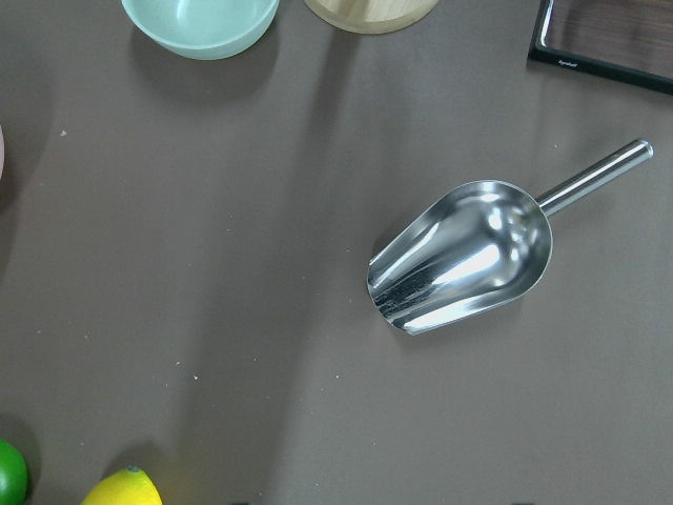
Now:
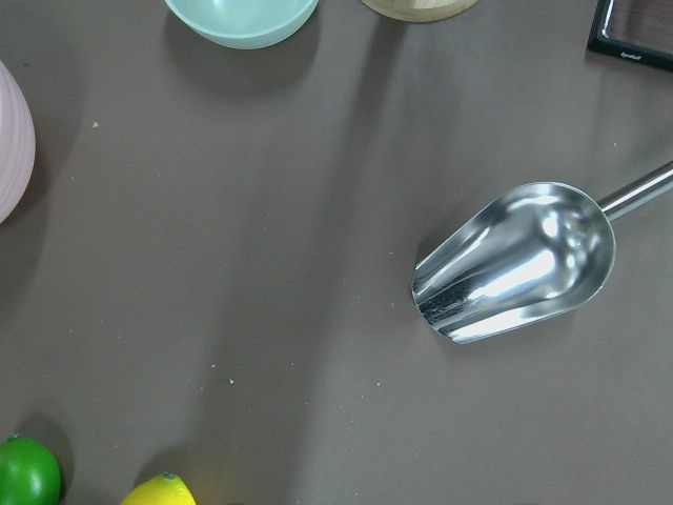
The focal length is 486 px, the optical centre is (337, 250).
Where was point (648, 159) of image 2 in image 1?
[586, 158]
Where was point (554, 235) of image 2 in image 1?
[499, 229]
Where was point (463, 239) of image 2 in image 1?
[414, 234]
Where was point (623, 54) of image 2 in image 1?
[560, 62]
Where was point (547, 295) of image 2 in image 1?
[493, 285]
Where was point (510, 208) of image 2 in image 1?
[458, 205]
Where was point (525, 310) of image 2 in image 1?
[473, 301]
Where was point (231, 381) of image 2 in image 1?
[196, 377]
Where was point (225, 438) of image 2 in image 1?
[190, 432]
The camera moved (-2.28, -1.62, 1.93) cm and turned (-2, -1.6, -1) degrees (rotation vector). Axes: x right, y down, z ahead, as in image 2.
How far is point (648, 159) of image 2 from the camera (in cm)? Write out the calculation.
Same point in image 1: (586, 158)
Lens distortion: small
Without the rotation = (586, 158) rotated by (2, 1.6, 1) degrees = (607, 143)
Disparity in x = 607 - 648 = -41 px
Pixels from centre = 607 - 337 = 270 px
Depth = (focal length * move right - pixels from centre * move ahead) / disparity = (486 * (-2.28) - 270 * 1.93) / (-41) = (-1108.08 - 521.1) / (-41) = -1629.18 / (-41) = 39.7 cm
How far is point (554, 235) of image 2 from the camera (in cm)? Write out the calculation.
Same point in image 1: (499, 229)
Lens distortion: small
Without the rotation = (499, 229) rotated by (2, 1.6, 1) degrees = (515, 215)
Disparity in x = 515 - 554 = -39 px
Pixels from centre = 515 - 337 = 178 px
Depth = (focal length * move right - pixels from centre * move ahead) / disparity = (486 * (-2.28) - 178 * 1.93) / (-39) = (-1108.08 - 343.54) / (-39) = -1451.62 / (-39) = 37.2 cm
